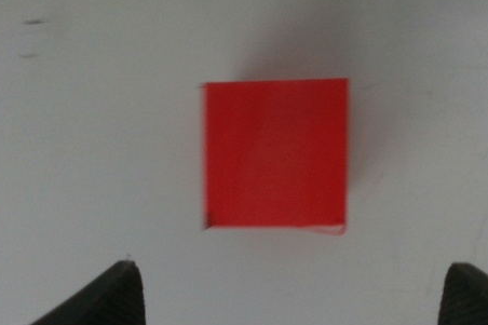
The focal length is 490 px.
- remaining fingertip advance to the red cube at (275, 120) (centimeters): 6
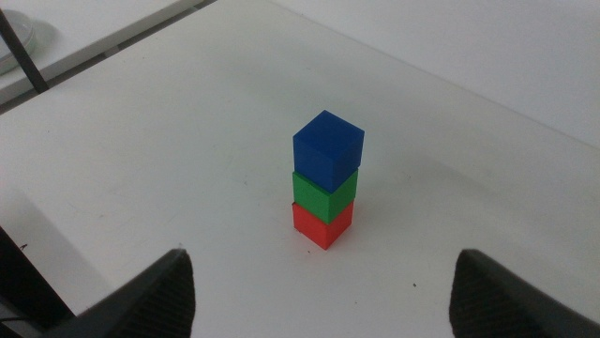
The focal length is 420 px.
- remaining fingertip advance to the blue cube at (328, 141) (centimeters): 27
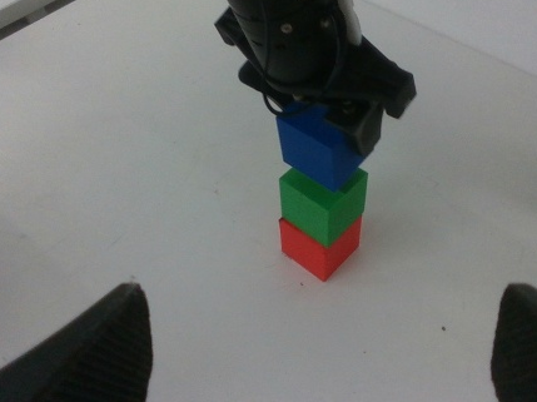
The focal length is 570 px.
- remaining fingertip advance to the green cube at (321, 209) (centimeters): 29
